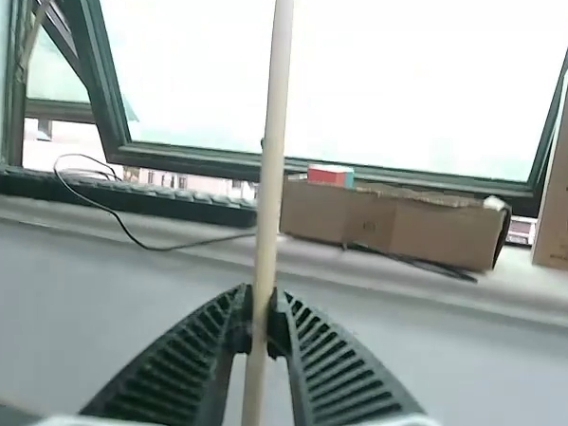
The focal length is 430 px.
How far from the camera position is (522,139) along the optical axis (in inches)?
27.36

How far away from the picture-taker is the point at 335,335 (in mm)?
104

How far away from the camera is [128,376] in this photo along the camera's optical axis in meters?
0.087

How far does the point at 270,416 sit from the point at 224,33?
0.629 m

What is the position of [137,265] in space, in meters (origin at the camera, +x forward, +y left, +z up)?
(0.480, 0.164, -0.058)

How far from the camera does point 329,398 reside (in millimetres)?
85

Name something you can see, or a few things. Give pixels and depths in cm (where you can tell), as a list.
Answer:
- wooden chopstick (269, 175)
- cardboard box (391, 224): 36.0 cm

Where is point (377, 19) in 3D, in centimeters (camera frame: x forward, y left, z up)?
(67.6, -14.8, 30.5)

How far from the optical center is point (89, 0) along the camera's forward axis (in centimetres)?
75.4

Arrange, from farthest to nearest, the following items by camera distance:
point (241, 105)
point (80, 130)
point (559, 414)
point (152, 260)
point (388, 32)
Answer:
point (80, 130), point (241, 105), point (388, 32), point (152, 260), point (559, 414)

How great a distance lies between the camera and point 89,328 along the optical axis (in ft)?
1.662

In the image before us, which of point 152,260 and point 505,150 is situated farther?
point 505,150

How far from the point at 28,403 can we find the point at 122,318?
190mm

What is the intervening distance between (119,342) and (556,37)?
2.349ft

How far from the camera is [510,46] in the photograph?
63.6cm

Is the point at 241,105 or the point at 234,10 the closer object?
the point at 234,10

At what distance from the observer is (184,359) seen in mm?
93

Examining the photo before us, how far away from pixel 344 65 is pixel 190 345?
0.702 metres
